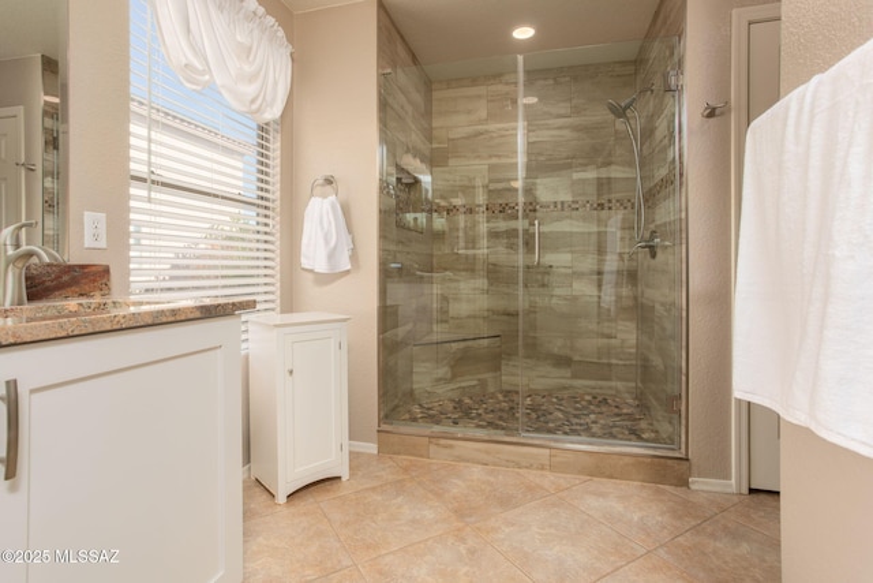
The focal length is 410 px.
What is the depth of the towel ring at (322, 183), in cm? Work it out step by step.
Edge pixels: (310, 187), (338, 187)
Real size ≈ 16.2 cm
Size in pixels = 338 - 310 = 28 px
Distance from the camera = focal length * real size / size in pixels = 410 * 16.2 / 28 = 237.2 cm
